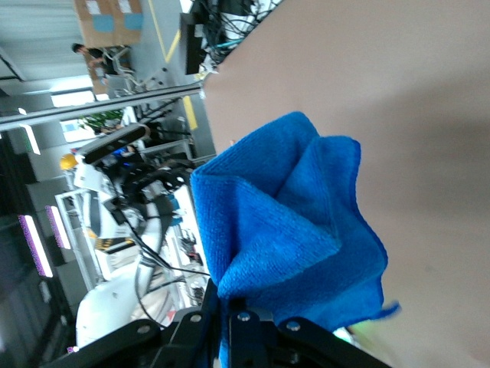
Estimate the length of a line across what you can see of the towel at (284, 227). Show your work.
Real size ≈ 8.4 cm
Opposite edges: (203, 248), (358, 210)
Size in the image = sqrt((358 - 203)^2 + (248 - 210)^2) = 160 px
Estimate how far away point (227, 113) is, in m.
1.27
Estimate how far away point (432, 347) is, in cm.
65.3
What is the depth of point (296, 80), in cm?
79.3
